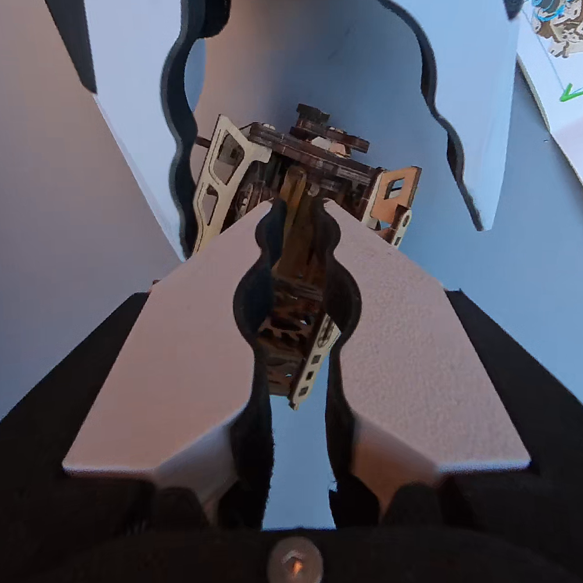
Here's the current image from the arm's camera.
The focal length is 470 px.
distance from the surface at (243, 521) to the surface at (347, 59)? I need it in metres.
0.224 m
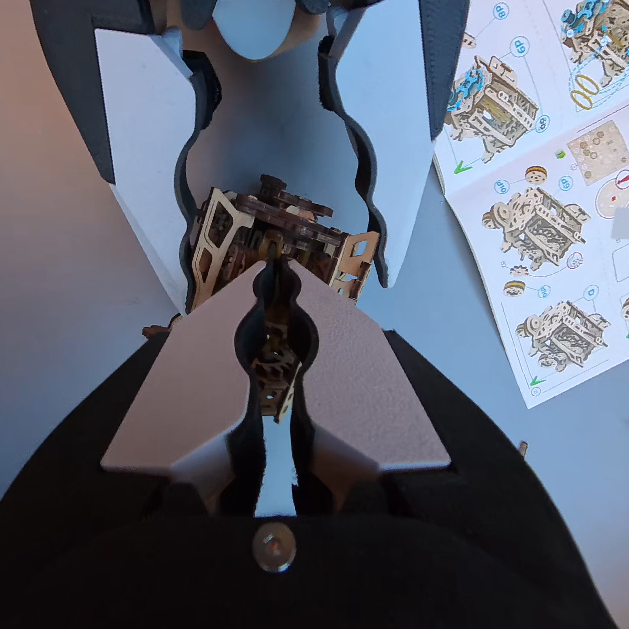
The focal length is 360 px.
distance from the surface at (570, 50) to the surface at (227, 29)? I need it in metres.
0.185 m
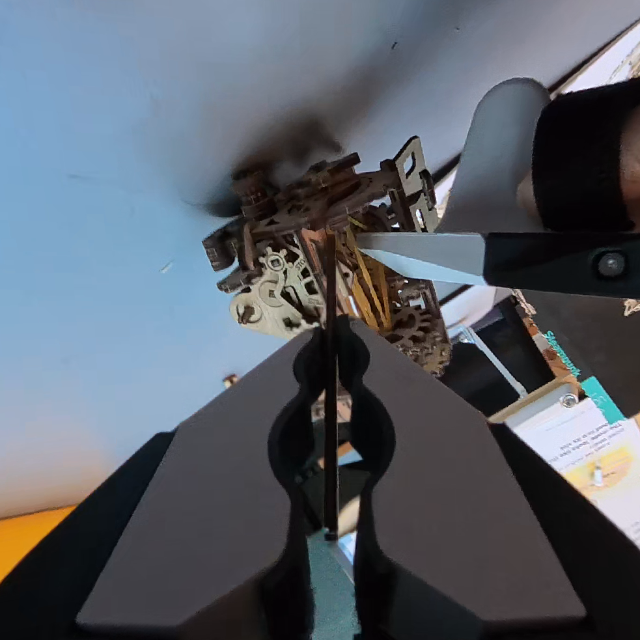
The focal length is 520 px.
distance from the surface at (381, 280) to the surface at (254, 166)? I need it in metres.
0.063 m
